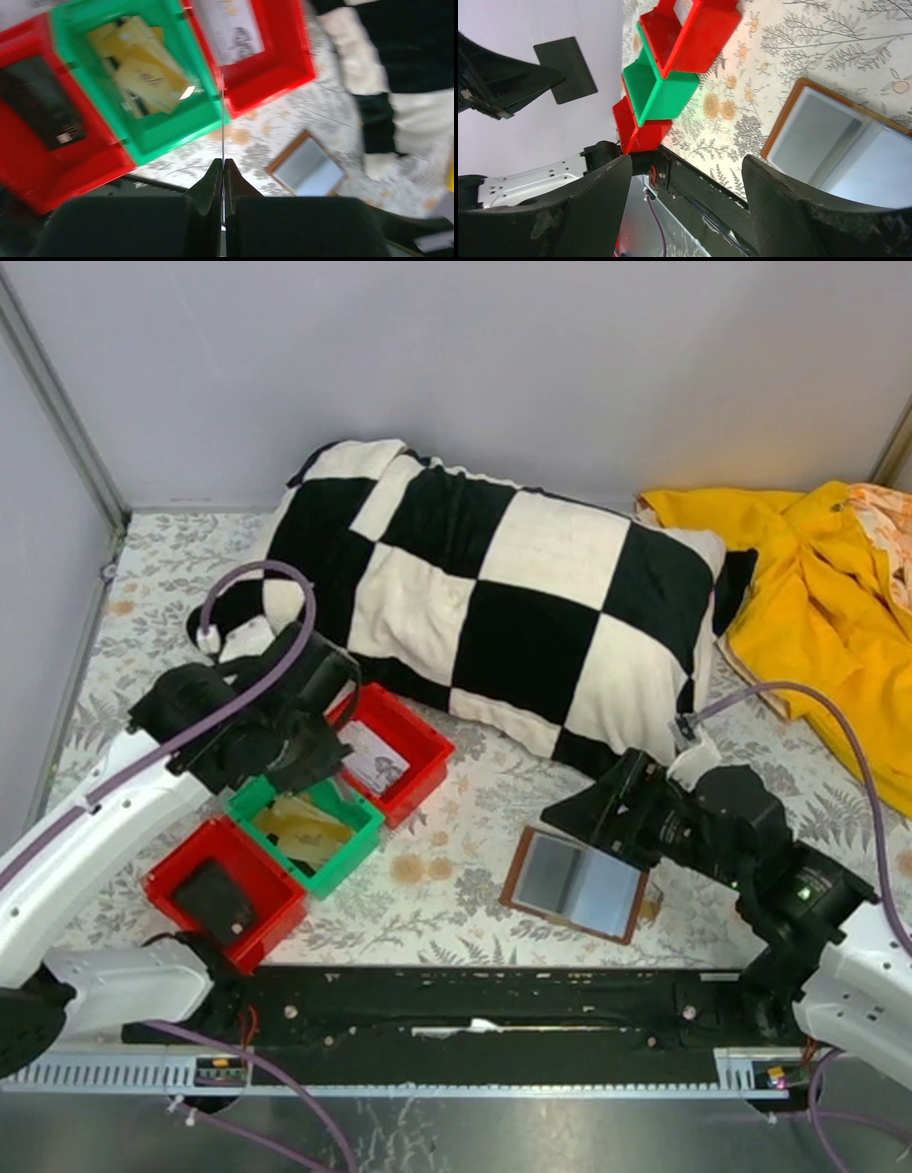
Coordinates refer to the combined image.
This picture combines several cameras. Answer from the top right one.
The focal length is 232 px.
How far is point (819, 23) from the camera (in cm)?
22.0
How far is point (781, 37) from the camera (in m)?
0.256
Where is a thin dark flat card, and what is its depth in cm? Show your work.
Position in the image: (565, 70)
Opposite edges: (554, 40), (578, 98)
Size in the image = √((578 - 554)² + (98 - 40)²) = 63 px
True size ≈ 8.1 cm
Distance = focal length × true size / size in the image = 232 × 8.1 / 63 = 29.8 cm
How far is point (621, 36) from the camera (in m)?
0.729
